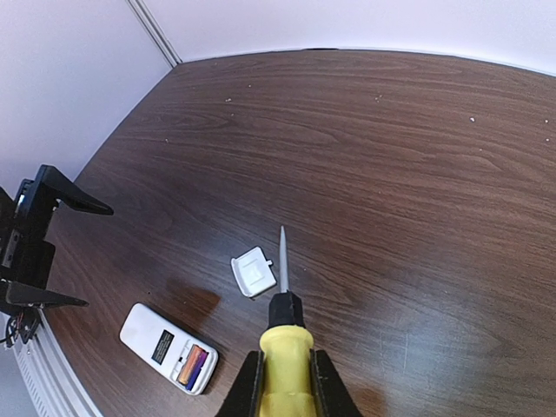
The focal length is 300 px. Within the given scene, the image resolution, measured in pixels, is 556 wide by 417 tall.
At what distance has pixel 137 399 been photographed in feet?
0.845

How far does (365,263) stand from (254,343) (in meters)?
0.131

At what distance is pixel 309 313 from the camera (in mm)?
261

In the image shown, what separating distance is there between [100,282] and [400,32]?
65.4 cm

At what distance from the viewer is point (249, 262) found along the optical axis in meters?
0.310

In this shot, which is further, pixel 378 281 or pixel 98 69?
pixel 98 69

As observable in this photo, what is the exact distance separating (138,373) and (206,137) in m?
0.373

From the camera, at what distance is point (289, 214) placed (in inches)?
13.01

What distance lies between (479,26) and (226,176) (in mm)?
476

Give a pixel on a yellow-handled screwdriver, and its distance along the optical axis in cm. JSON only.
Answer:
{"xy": [282, 343], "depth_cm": 8.6}

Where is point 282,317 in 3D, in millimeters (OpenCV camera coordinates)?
(0, 38, 97)

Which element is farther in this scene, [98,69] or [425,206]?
[98,69]

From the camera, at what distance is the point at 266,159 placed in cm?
39.5

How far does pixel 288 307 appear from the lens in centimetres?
10.2

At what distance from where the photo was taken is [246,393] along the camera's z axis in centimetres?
6.4

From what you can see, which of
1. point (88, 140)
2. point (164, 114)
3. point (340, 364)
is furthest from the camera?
point (88, 140)

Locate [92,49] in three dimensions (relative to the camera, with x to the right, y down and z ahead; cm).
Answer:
(-50.7, -42.1, 59.6)

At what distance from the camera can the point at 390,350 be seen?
8.52 inches
